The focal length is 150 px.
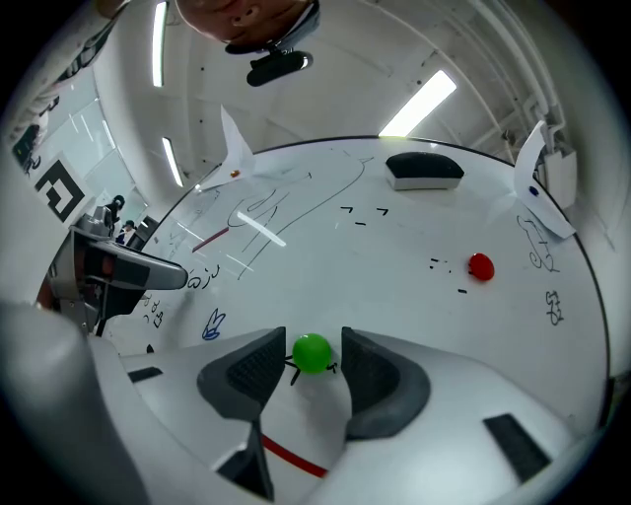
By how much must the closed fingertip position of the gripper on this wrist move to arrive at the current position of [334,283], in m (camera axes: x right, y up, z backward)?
(0.025, 0.026, -0.027)

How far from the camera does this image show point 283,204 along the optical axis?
0.730ft

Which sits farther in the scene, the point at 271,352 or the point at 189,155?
the point at 189,155

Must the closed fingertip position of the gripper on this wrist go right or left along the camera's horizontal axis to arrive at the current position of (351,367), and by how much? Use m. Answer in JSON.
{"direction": "right", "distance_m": 0.030}

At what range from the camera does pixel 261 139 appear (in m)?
2.185

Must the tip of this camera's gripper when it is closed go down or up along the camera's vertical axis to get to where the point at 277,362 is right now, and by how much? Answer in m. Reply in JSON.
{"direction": "down", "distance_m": 0.020}

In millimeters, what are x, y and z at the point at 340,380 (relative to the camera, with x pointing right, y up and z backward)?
(19, -92, -89)

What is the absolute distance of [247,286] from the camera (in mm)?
152

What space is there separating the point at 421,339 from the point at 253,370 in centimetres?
11.7

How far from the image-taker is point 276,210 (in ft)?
0.713

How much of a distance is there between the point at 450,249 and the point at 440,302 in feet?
0.203

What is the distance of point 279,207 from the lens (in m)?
0.220

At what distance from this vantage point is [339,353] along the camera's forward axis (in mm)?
102

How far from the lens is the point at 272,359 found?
0.263 ft

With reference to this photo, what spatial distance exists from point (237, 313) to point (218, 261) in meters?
0.088

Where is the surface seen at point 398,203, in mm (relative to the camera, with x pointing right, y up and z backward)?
(109, 66, -173)

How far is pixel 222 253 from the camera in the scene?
192 millimetres

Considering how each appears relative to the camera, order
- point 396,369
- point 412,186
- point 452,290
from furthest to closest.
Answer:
1. point 412,186
2. point 452,290
3. point 396,369

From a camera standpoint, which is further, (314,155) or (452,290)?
(314,155)

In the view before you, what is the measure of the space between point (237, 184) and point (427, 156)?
39.5 cm

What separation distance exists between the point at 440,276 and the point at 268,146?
308.0cm

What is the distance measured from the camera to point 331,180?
0.235 meters

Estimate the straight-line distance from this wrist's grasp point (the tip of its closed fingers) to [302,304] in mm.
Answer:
24

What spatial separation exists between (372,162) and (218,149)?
3.732 meters

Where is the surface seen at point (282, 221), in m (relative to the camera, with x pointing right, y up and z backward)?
(-0.045, 0.045, -0.199)

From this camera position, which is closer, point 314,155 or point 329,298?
point 329,298

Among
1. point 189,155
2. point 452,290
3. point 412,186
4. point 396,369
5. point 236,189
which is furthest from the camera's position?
point 189,155
